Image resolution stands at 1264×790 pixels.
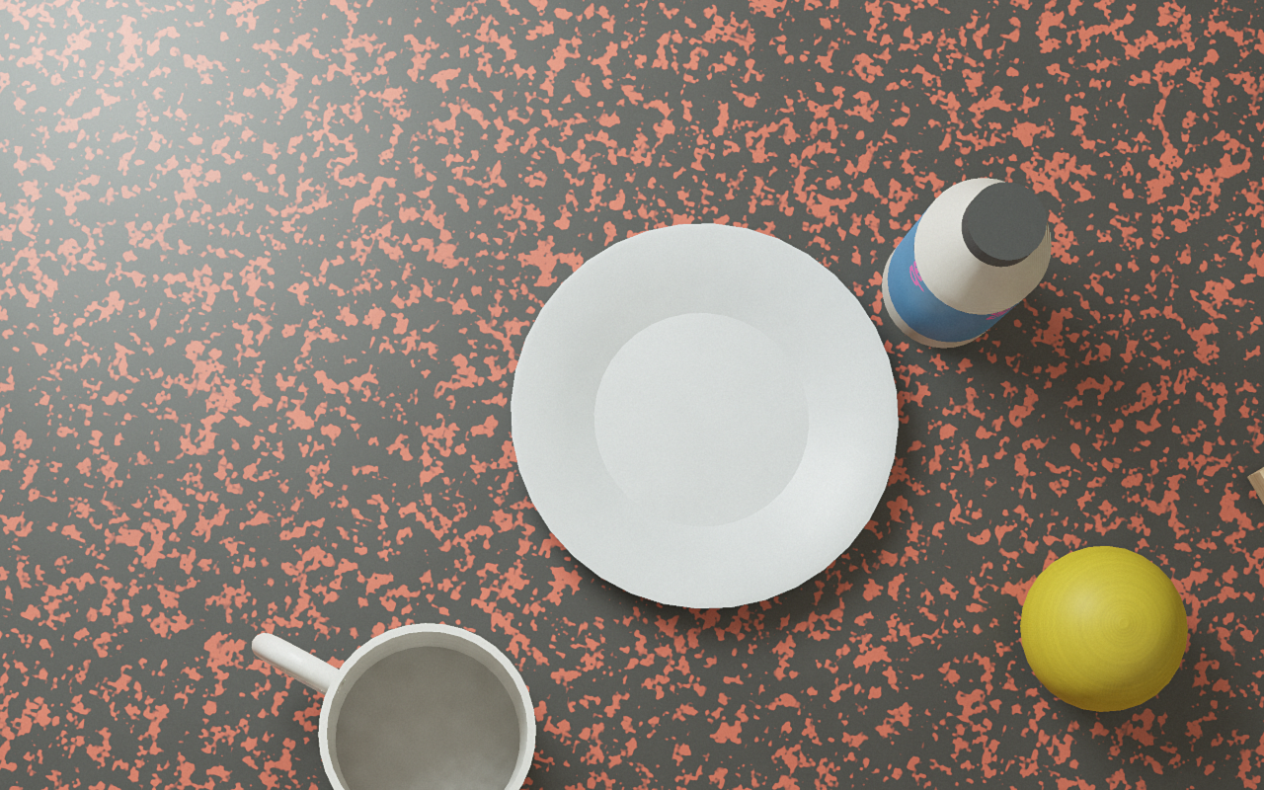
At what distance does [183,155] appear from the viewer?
1159 mm

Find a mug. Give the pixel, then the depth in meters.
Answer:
(417, 711), 1.127 meters

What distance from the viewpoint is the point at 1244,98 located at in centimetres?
119.5

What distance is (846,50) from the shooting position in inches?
46.68

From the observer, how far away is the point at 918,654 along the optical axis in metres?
1.149

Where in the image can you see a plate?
(704, 416)

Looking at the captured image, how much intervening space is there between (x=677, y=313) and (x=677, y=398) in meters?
0.036

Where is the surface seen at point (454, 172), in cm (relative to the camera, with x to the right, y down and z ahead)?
(-7.4, -9.3, 116.6)

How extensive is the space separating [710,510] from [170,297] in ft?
0.788

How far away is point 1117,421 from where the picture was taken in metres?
1.170

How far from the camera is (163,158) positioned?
1.158m

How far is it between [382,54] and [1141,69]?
325 mm

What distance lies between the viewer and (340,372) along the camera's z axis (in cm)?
115.0

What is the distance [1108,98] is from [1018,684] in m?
0.254

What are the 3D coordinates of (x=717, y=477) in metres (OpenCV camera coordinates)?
(0.035, 0.034, 1.150)

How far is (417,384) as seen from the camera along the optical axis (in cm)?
115.1
